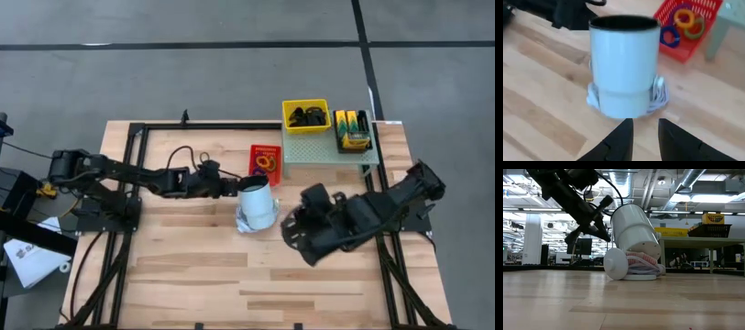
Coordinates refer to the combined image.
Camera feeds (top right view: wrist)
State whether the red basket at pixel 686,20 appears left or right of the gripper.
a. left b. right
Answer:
b
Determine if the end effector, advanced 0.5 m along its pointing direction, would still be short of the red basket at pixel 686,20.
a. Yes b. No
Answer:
b
